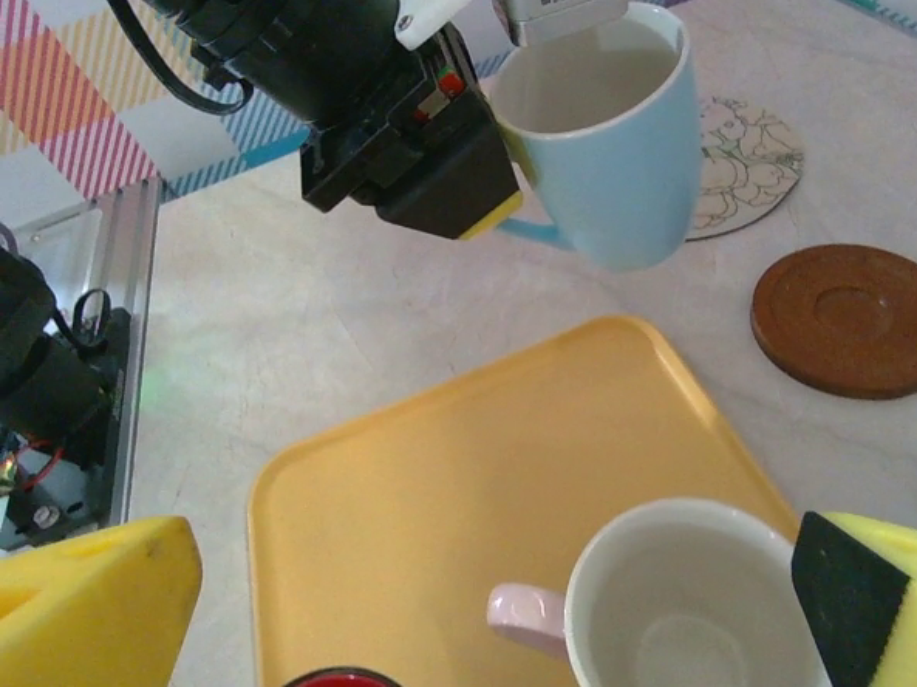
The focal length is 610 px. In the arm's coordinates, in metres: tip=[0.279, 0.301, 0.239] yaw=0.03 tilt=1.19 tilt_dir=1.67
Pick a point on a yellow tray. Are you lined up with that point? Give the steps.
Yellow tray: at (466, 472)
Going straight down, the gripper lands: below the image
Offset right in the image ≈ -0.055 m
Offset up in the image ≈ 0.131 m
Image right, in the arm's axes = (cos(yaw), sin(yaw)) = (cos(0.03), sin(0.03)) = (1.000, 0.030)
Image up, in the arm's axes = (-sin(yaw), cos(yaw)) = (-0.030, 1.000)
Move = offset right · image right + offset up · image up = -0.055 · (1.000, 0.030) + 0.131 · (-0.030, 1.000) = (-0.059, 0.129) m
New position = tip + move = (0.279, 0.301) + (-0.059, 0.129) = (0.220, 0.430) m
Distance to move = √((-0.059)² + 0.129²) = 0.142 m
Lined up (within 0.02 m)? 0.142 ≥ 0.02, so no
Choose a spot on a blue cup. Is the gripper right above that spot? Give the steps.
Blue cup: at (606, 147)
Going straight down, the gripper lands: below the image
Offset right in the image ≈ 0.037 m
Offset up in the image ≈ 0.165 m
Image right, in the arm's axes = (cos(yaw), sin(yaw)) = (cos(0.03), sin(0.03)) = (1.000, 0.030)
Image up, in the arm's axes = (-sin(yaw), cos(yaw)) = (-0.030, 1.000)
Move = offset right · image right + offset up · image up = 0.037 · (1.000, 0.030) + 0.165 · (-0.030, 1.000) = (0.032, 0.166) m
New position = tip + move = (0.279, 0.301) + (0.032, 0.166) = (0.311, 0.467) m
Distance to move = √(0.032² + 0.166²) = 0.169 m
Lined up (within 0.02 m)? 0.169 ≥ 0.02, so no
